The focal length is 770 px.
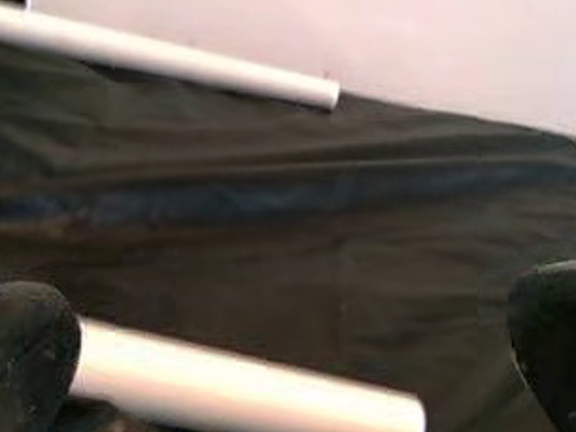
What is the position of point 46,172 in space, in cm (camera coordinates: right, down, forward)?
(-14.3, -2.6, 44.3)

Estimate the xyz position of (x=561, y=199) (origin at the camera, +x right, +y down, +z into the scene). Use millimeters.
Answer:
(218, -13, 622)

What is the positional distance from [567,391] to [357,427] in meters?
0.18

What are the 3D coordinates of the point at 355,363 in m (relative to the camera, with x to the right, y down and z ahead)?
(0.028, 0.061, 0.317)

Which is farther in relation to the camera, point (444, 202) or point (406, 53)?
point (406, 53)

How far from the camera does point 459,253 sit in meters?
0.46

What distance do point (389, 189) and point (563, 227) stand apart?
126mm

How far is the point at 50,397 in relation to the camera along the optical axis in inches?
3.44

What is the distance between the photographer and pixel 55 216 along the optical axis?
391 mm

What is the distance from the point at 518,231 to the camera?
524 millimetres

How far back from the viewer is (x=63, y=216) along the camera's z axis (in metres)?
0.39

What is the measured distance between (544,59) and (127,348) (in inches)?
29.46

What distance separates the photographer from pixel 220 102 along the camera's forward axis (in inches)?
28.07

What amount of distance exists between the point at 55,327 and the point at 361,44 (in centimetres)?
82.9

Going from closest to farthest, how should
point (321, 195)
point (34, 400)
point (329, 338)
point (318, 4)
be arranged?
point (34, 400) < point (329, 338) < point (321, 195) < point (318, 4)

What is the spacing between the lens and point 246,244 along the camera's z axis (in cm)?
41.1

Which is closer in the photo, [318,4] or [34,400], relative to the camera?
[34,400]

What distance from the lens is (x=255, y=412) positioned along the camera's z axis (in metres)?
0.25

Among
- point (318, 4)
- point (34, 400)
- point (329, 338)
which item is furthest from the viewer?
point (318, 4)

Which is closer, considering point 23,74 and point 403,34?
point 23,74

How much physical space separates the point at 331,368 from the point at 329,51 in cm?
63.0

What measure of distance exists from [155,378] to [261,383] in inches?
1.42

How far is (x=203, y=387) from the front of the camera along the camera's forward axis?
0.25 metres
